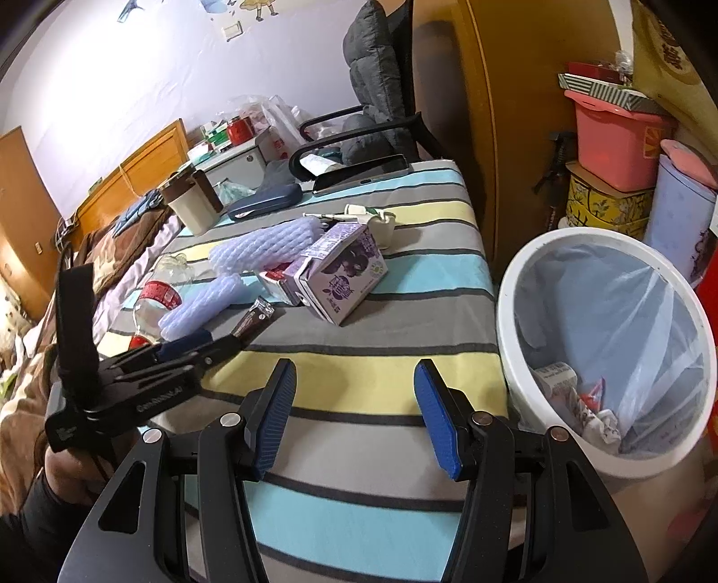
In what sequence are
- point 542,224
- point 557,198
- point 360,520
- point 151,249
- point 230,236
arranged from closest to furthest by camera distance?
point 360,520
point 230,236
point 557,198
point 542,224
point 151,249

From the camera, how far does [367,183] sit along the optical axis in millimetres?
398

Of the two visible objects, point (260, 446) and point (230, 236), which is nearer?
point (260, 446)

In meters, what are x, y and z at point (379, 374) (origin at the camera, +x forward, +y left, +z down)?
(0.182, -0.019, 0.052)

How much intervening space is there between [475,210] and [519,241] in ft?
0.54

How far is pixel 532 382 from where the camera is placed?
13.5 centimetres

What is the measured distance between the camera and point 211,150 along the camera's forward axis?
92.3 centimetres

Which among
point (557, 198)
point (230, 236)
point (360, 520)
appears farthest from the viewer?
point (557, 198)

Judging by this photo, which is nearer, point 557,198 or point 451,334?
point 451,334

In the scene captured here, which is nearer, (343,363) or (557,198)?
(343,363)

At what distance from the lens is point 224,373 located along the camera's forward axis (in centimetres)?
22.0

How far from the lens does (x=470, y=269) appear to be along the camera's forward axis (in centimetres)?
21.9

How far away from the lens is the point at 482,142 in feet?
1.74

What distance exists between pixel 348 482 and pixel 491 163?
69.1cm

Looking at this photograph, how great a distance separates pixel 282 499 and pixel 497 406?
0.14 metres

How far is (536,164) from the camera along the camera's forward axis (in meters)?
0.52

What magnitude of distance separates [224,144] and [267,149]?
177mm

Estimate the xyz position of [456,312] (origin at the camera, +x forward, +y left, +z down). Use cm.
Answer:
(19.6, -7.8, 1.1)

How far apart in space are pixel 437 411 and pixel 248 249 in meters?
0.20

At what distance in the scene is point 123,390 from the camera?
0.12 metres

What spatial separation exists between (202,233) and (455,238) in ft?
1.52

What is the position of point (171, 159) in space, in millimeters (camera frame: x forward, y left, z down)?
(1023, 893, -682)

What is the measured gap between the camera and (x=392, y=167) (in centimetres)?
41.1
